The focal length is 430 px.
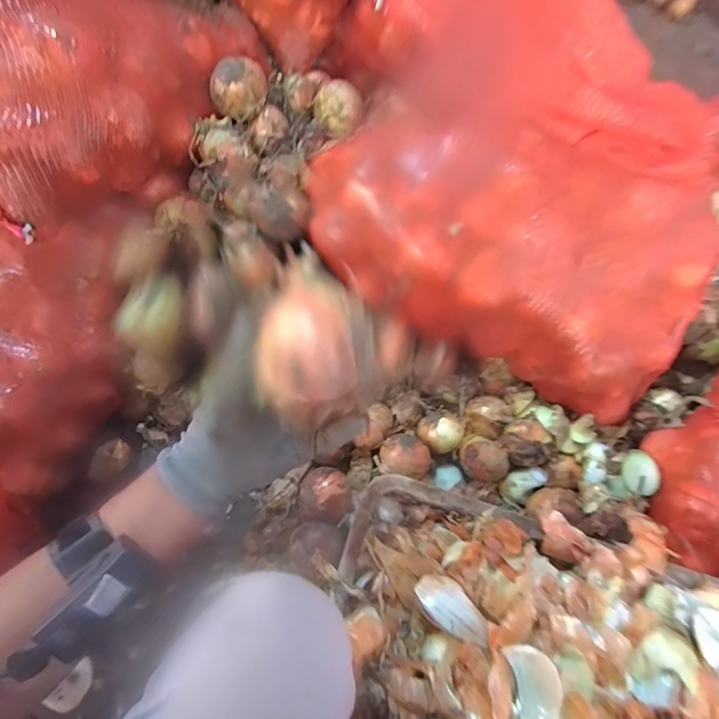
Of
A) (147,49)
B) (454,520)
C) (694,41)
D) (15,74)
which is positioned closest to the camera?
(454,520)

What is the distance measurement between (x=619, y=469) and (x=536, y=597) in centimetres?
40.6

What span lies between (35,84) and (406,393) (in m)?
0.671

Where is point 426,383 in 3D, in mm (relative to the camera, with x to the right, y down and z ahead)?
(118, 43, 750)

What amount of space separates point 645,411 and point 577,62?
0.536 m

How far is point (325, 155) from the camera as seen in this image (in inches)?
29.23

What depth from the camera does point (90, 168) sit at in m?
0.586

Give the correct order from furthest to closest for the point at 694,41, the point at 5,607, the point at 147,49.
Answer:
the point at 694,41, the point at 147,49, the point at 5,607

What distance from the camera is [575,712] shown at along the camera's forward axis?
339 millimetres

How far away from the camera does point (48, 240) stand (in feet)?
2.049

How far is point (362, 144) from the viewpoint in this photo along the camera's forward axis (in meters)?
0.739

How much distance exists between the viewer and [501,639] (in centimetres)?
35.2

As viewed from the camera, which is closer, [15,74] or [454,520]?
[454,520]

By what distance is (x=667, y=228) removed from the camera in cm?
62.6

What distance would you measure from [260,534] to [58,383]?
1.271ft

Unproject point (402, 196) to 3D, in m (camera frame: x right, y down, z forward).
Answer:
(0.071, -0.268, 0.705)

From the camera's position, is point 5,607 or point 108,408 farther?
point 108,408

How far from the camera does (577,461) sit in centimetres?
69.5

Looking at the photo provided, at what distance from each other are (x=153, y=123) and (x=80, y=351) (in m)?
0.355

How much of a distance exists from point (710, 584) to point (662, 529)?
6.0cm

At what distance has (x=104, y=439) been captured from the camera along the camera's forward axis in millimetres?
699

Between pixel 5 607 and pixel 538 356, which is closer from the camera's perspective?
pixel 5 607

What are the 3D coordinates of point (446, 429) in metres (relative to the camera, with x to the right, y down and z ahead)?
(0.147, 0.118, 0.725)
